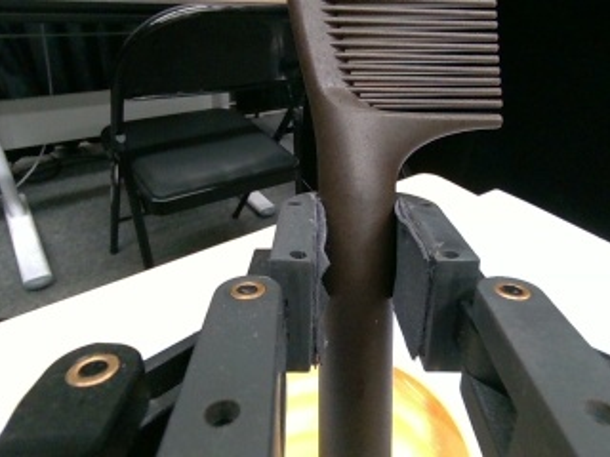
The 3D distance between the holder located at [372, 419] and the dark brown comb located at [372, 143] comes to 7 cm.
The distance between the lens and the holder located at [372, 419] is 11 cm.
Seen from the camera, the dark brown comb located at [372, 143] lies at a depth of 10 cm.
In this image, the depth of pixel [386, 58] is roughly 10 cm.
